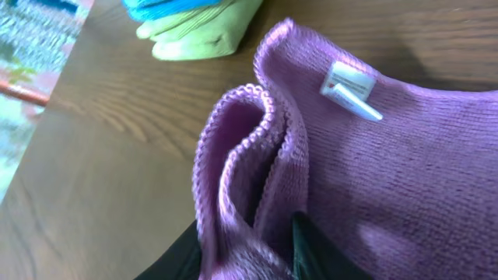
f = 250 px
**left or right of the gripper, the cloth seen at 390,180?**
right

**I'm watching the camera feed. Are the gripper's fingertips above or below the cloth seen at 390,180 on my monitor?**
below

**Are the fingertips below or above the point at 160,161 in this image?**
below

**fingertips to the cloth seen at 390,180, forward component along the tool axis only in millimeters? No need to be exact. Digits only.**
30

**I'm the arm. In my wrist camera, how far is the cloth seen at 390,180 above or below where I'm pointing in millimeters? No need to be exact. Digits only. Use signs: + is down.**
-3

